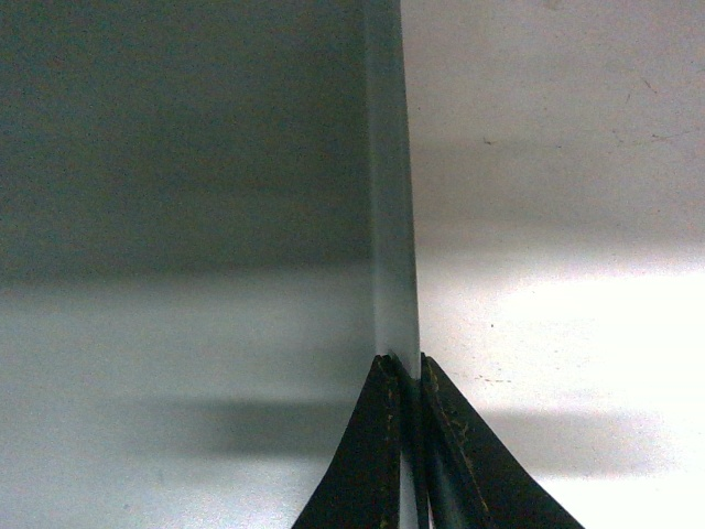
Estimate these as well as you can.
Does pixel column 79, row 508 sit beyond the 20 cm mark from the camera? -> no
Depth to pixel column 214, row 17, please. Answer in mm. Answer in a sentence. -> Pixel column 214, row 17 has a depth from the camera of 122 mm.
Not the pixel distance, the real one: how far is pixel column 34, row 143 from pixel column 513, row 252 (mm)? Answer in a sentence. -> distance from pixel column 34, row 143 to pixel column 513, row 252 is roughly 133 mm
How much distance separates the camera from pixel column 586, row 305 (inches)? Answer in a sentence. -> The range from the camera to pixel column 586, row 305 is 4.4 in.
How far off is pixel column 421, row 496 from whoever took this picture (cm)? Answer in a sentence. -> Pixel column 421, row 496 lies at roughly 8.1 cm from the camera.
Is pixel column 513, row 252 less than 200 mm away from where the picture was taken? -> yes
